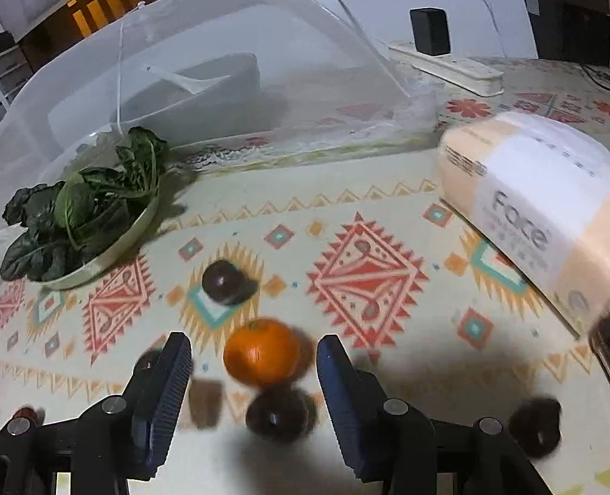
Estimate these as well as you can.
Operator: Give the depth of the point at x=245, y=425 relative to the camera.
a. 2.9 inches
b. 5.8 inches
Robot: b.
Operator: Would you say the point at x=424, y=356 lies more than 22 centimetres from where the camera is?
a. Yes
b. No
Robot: b.
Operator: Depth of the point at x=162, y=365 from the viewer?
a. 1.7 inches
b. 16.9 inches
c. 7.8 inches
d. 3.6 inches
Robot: d.
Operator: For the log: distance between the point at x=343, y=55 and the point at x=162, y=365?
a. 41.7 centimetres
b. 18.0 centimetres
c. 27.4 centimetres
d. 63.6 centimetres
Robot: c.
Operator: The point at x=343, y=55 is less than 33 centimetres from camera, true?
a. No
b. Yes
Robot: b.
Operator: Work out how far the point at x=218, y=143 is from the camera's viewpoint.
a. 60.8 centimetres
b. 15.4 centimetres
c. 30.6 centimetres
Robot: c.
